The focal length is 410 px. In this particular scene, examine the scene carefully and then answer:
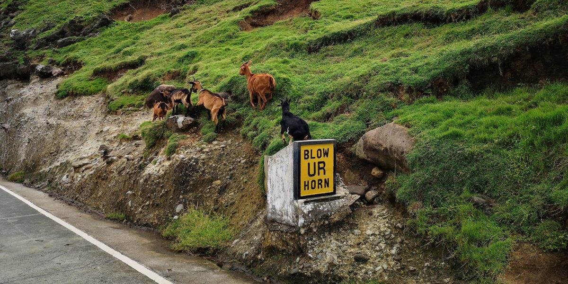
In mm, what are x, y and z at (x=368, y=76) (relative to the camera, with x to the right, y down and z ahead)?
(2041, -1593, 10031)

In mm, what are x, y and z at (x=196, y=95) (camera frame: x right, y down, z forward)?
(-2930, -1564, 13852)

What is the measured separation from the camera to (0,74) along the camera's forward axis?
90.1 ft

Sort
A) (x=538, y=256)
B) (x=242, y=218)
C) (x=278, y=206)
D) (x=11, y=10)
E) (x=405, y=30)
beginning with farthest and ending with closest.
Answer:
(x=11, y=10) > (x=405, y=30) > (x=242, y=218) > (x=278, y=206) > (x=538, y=256)

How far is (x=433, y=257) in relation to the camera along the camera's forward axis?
5.56 meters

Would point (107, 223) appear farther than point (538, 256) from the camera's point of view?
Yes

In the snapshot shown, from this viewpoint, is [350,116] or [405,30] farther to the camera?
[405,30]

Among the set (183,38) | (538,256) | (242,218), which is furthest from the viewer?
(183,38)

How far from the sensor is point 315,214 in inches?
252

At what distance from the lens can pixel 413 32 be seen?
1248cm

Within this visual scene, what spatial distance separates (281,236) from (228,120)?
5323 millimetres

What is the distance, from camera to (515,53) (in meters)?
8.12

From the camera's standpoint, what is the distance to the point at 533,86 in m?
7.68

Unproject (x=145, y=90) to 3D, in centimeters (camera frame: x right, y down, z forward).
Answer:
(-594, -222, 1766)

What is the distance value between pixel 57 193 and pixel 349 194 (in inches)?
433

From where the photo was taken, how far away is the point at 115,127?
15.5m

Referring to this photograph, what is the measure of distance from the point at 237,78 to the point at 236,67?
2268 mm

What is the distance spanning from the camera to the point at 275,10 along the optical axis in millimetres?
22891

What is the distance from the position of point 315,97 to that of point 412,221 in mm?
5153

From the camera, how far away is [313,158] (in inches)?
252

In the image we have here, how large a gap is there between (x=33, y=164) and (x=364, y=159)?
15397 mm

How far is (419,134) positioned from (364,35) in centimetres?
766

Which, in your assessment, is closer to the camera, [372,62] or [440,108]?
[440,108]
